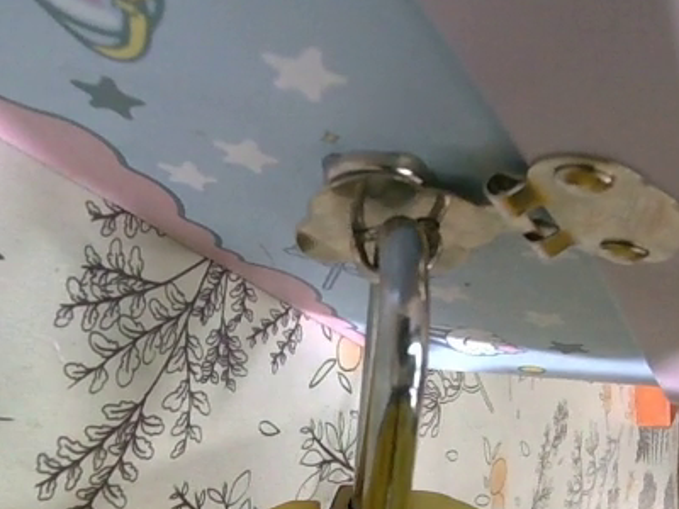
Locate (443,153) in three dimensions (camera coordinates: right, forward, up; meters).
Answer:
(0.010, 0.063, 0.010)

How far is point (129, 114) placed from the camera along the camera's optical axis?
71 mm

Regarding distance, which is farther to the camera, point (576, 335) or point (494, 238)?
point (576, 335)

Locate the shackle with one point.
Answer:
(392,375)

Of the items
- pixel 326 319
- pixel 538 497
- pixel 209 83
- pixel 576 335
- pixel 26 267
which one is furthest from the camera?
pixel 538 497

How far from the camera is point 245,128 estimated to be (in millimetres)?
68

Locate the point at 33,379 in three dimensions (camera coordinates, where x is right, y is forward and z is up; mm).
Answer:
(-38, 83, -16)

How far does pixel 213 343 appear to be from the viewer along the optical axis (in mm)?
108

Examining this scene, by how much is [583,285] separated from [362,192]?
3.6cm

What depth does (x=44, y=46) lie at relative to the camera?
0.205ft

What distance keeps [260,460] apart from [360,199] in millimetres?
65

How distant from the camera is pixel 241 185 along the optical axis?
8.0cm

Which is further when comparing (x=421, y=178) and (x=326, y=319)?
(x=326, y=319)

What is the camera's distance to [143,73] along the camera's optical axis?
2.48 inches

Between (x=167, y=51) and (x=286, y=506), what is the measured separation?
59 millimetres

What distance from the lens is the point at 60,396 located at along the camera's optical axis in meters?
0.086

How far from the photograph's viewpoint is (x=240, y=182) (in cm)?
8.0

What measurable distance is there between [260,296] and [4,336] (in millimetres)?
46

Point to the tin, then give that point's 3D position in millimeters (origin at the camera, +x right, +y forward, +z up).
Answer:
(231,53), at (-9, 57, 17)
